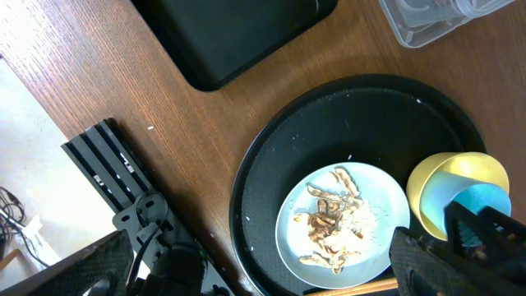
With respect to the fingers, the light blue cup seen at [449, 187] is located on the right.
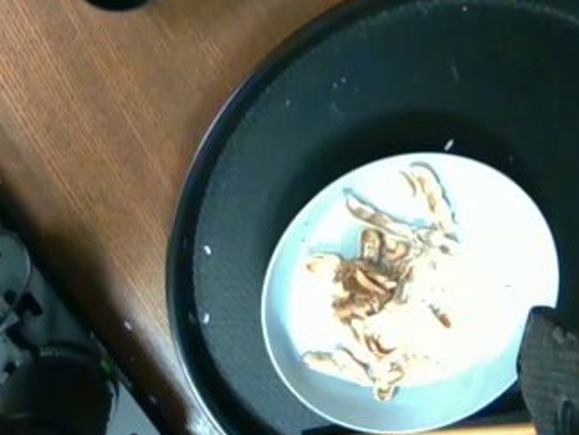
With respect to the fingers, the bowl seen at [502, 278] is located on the right.
